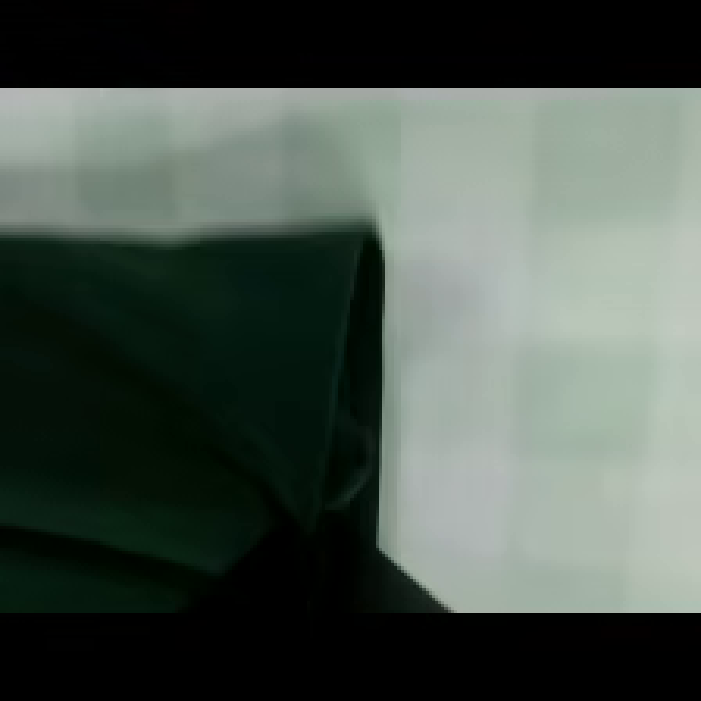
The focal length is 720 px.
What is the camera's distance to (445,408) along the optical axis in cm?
24.3

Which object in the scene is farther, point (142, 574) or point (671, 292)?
point (142, 574)

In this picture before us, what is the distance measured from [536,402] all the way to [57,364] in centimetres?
17.6

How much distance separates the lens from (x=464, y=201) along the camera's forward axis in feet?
0.725

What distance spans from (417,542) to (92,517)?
5.02 inches

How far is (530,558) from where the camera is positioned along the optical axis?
0.251m

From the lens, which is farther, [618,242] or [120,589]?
[120,589]

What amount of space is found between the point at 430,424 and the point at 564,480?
1.87 inches

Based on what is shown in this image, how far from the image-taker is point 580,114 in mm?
203

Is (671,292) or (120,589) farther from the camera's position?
(120,589)

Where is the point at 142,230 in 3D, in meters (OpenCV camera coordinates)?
(-0.058, -0.058, 0.259)

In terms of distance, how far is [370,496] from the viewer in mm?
260

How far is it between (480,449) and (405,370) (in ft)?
0.121

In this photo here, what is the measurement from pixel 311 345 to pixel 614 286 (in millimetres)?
97

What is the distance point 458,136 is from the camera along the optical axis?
0.215 metres

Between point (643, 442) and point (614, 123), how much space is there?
96 millimetres

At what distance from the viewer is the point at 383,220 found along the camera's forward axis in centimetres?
23.1

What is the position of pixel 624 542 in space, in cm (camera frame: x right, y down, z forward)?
(10.6, 5.1, 23.8)

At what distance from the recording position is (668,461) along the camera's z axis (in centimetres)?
22.5

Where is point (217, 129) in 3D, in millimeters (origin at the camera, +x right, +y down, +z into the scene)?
(-29, -87, 239)

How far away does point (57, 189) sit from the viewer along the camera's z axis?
0.265 m
